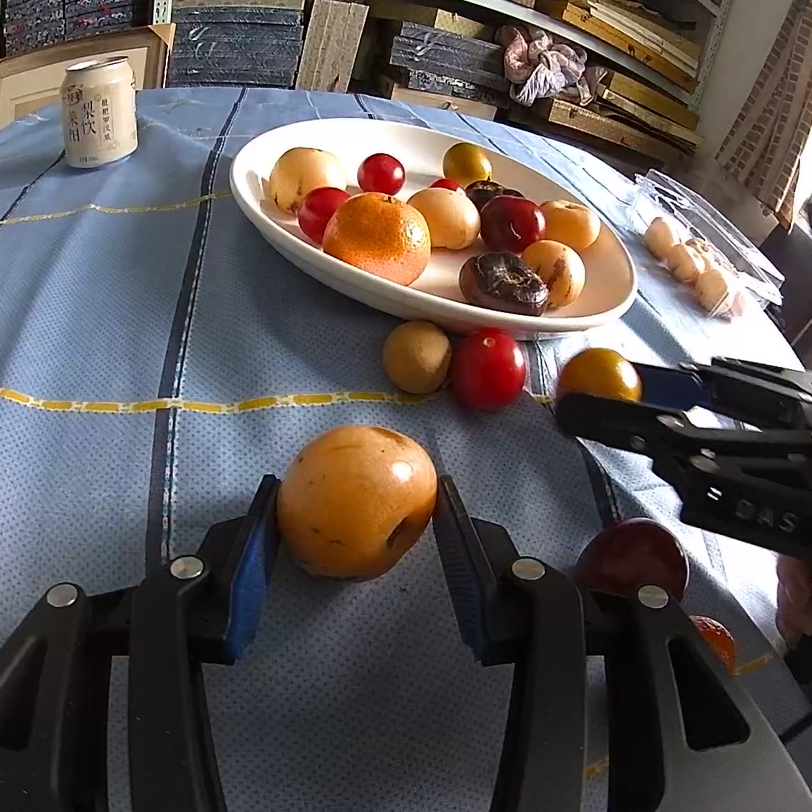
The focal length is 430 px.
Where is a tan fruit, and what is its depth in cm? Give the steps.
Position in the image: (416, 357)
Endpoints: (406, 392), (424, 321)
Size in pixels = sqrt((424 - 406)**2 + (392 - 321)**2) = 73 px
Actual size ~ 2.8 cm
Depth = focal length * actual size / size in pixels = 430 * 2.8 / 73 = 16.5 cm
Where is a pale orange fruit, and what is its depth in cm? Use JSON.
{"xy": [351, 496], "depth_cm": 9.5}
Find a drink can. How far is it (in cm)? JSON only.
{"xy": [98, 111], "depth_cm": 23.7}
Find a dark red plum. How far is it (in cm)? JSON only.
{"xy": [630, 556], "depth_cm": 10.6}
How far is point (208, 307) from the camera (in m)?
0.186
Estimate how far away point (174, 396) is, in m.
0.151
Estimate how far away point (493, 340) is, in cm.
15.7
